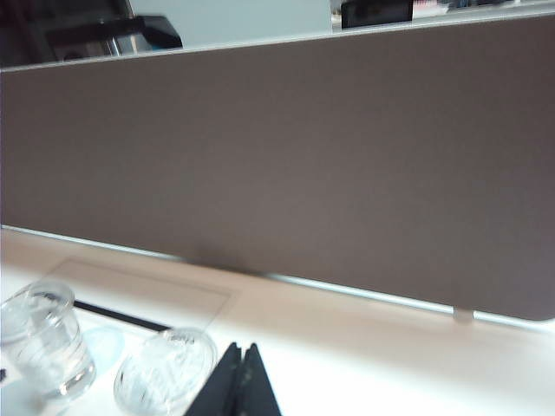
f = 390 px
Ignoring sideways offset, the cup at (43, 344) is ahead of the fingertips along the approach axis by 23cm.
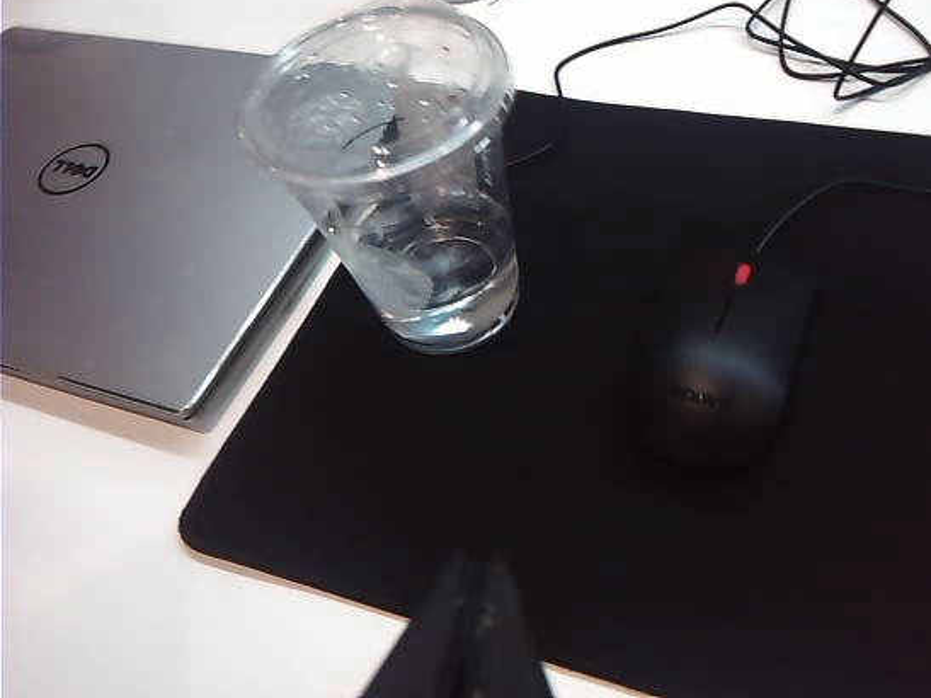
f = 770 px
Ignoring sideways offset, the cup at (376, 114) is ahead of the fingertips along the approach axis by 20cm.
